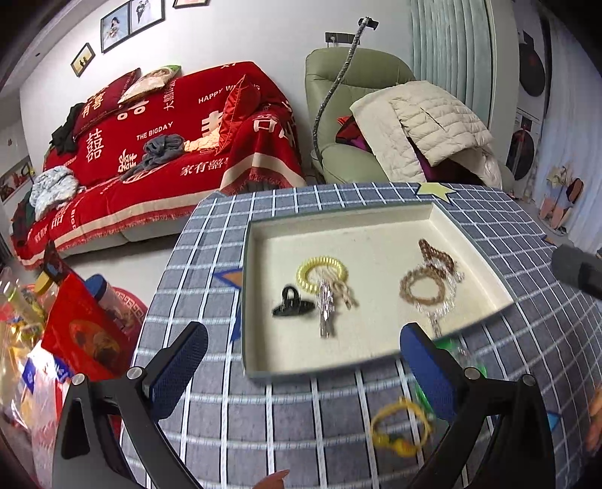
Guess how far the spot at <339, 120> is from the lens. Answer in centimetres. 99 centimetres
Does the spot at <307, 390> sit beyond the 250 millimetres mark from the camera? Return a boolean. false
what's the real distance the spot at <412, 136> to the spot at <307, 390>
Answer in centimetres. 72 centimetres
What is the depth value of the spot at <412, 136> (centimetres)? 59 centimetres
